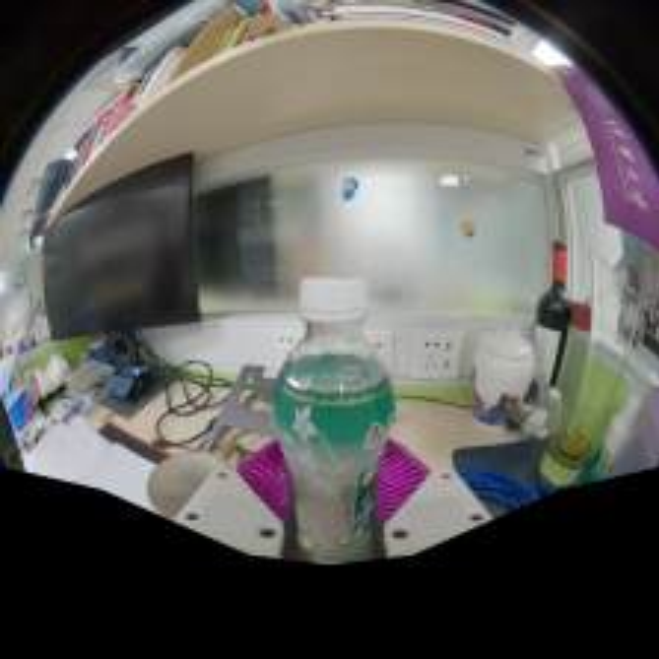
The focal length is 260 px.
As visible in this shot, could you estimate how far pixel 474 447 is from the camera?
0.936 ft

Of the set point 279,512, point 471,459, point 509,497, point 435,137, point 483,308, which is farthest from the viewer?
point 483,308

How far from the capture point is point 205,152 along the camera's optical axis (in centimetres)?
34.4

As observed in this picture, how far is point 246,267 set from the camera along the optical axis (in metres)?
0.451

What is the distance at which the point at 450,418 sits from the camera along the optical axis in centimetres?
36.1

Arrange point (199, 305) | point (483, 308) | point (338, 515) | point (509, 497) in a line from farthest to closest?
1. point (199, 305)
2. point (483, 308)
3. point (509, 497)
4. point (338, 515)

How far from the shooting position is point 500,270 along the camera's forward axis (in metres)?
0.353

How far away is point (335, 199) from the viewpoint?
1.258 ft

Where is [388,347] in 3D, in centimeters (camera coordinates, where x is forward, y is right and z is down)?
(39.4, 9.2, 2.7)

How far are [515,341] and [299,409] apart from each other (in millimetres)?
312

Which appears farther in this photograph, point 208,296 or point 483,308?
point 208,296

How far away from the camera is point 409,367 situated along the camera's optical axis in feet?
1.322

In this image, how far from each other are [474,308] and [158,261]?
22.01 inches

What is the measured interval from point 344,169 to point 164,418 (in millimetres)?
529

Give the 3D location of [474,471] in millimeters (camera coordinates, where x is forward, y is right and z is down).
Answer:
(237, 173, 170)

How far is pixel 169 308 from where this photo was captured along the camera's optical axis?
1.346 feet

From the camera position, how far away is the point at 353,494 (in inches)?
4.15

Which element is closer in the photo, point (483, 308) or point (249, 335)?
point (483, 308)

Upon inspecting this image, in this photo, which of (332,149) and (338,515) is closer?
(338,515)

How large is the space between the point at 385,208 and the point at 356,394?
360 mm

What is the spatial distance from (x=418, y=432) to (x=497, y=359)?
155 millimetres

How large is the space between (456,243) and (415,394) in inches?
10.26

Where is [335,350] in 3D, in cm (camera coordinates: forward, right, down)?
(10.0, 0.2, 0.8)
